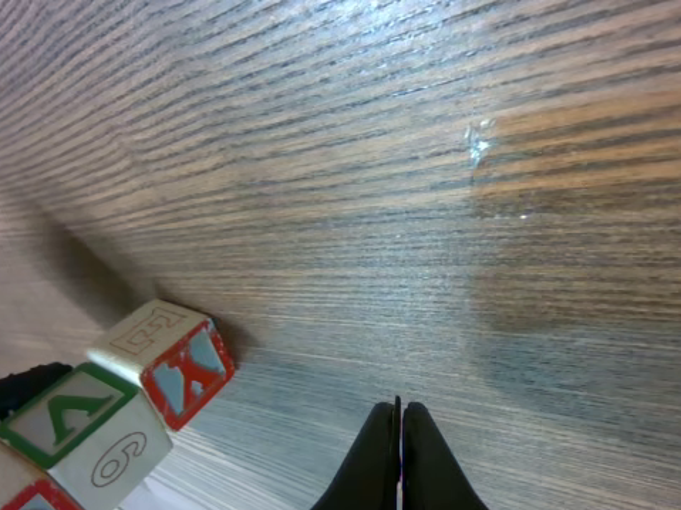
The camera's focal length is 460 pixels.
Camera distance of the wooden letter cube seen at (164, 350)? Give it in metres.
about 0.146 meters

If you measured the wooden letter cube seen at (164, 350) with a tape, what would you get along its longest side? Give it in metres.
about 0.040 meters

